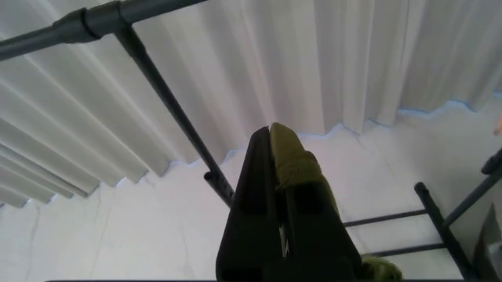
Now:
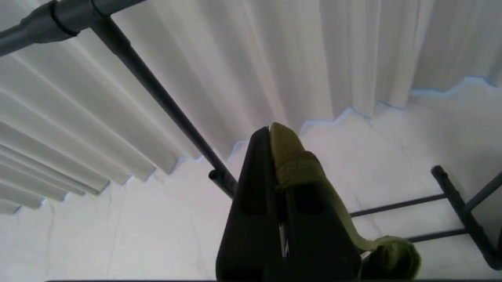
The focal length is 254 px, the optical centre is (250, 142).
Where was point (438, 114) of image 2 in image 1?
[422, 134]
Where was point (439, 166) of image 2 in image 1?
[422, 183]
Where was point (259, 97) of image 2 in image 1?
[254, 108]
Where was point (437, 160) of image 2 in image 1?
[419, 177]
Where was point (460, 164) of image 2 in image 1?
[441, 181]
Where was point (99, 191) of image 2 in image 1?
[88, 193]
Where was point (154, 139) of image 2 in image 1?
[149, 143]
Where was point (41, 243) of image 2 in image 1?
[24, 243]
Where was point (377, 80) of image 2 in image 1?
[366, 98]
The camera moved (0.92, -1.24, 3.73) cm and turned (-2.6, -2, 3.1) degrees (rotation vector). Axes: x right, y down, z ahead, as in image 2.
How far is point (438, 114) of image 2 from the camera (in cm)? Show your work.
Same point in image 1: (422, 134)
Lens distortion: small
Without the rotation = (422, 134) rotated by (2.6, 2, -3.1) degrees = (435, 112)
Shift in x = 435 - 438 = -3 px, too small to triangulate
Depth: about 124.1 cm
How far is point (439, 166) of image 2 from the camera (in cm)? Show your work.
Same point in image 1: (422, 183)
Lens distortion: small
Without the rotation = (422, 183) rotated by (2.6, 2, -3.1) degrees = (436, 162)
Shift in y = 162 - 166 = -4 px, too small to triangulate
Depth: about 108.7 cm
